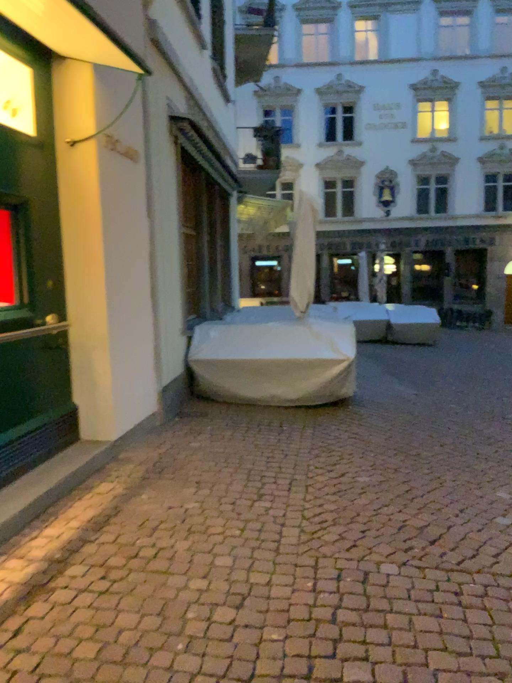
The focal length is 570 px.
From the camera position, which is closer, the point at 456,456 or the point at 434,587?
the point at 434,587

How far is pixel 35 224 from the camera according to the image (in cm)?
377

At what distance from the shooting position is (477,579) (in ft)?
8.73

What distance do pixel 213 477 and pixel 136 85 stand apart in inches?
124

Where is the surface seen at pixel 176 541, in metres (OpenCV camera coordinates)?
(-0.41, 1.08, 2.96)

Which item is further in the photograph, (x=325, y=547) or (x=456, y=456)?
(x=456, y=456)

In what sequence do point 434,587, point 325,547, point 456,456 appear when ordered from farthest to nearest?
point 456,456, point 325,547, point 434,587

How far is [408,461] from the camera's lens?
173 inches

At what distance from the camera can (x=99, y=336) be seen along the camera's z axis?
4.32m

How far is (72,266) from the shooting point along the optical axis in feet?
13.9

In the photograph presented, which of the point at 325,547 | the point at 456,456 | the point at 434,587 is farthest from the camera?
the point at 456,456

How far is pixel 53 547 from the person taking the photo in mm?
2846

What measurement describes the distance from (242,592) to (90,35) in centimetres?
318

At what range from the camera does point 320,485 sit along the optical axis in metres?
3.85

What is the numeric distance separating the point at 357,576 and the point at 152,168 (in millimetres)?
3692

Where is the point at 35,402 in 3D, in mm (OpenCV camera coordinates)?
(-1450, 453, 3740)

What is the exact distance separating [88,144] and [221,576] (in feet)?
10.3

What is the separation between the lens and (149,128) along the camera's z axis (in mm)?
4859

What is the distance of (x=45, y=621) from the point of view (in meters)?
2.25

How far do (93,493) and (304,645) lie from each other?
1.85 m

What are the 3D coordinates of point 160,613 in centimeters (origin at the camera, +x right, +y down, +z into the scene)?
(-39, 114, 232)

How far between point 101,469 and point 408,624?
2403 millimetres
